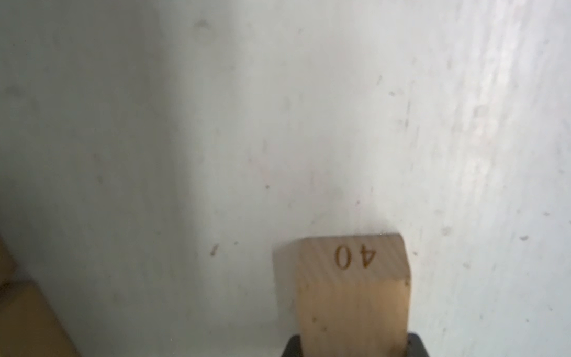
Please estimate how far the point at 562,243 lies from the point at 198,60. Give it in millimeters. 87 millimeters
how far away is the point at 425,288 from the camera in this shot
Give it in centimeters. 8.4 centimeters
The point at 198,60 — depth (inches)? 2.5 inches
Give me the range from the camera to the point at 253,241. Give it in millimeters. 83 millimeters
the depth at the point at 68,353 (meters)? 0.105 meters
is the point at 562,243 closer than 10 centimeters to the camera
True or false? True
